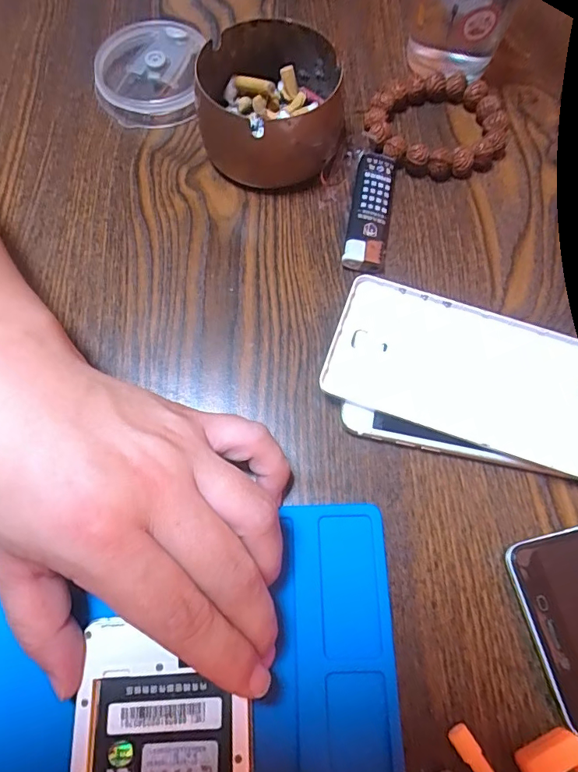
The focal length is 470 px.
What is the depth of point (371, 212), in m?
0.276
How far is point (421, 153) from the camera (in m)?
0.298
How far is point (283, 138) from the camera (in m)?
0.264
